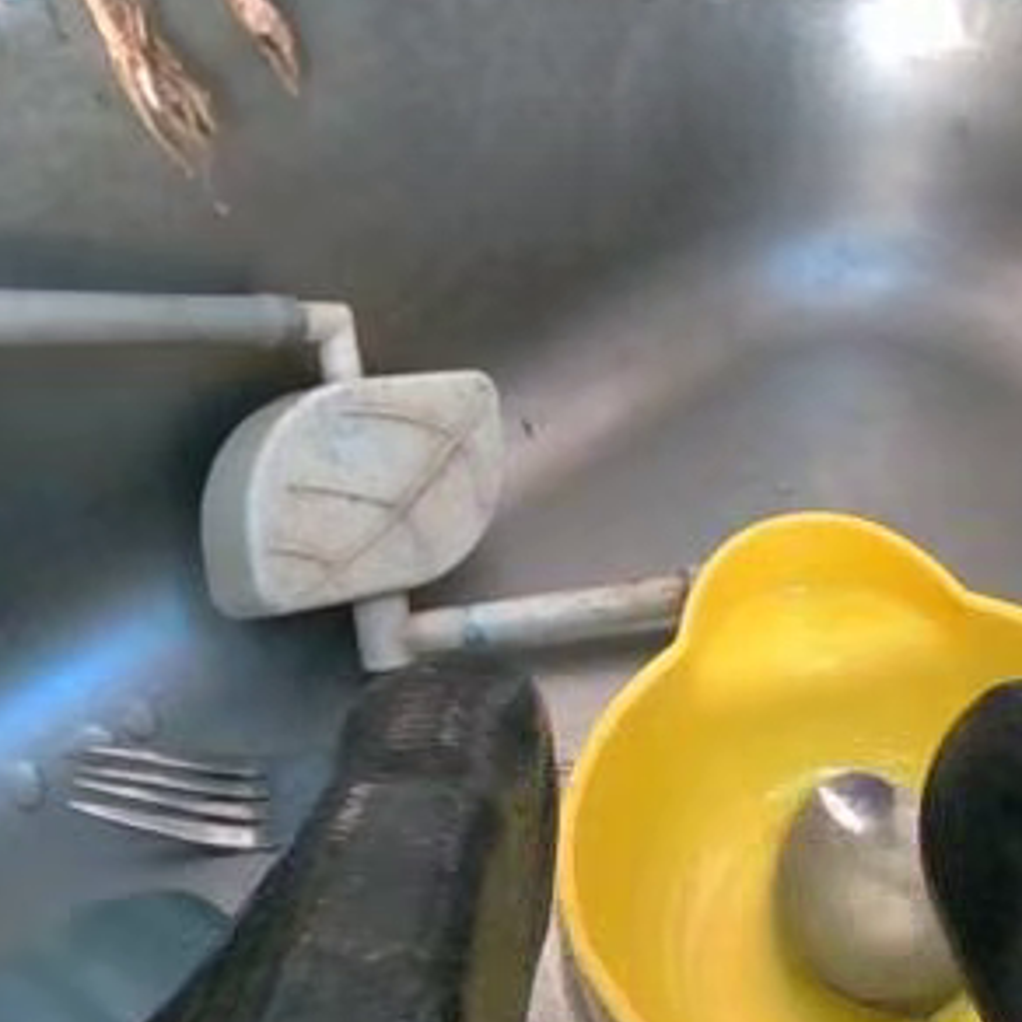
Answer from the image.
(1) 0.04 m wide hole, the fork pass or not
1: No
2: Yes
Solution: 2: Yes
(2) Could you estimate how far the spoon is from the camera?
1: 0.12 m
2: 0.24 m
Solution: 2: 0.24 m
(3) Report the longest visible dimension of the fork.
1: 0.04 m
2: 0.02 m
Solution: 1: 0.04 m
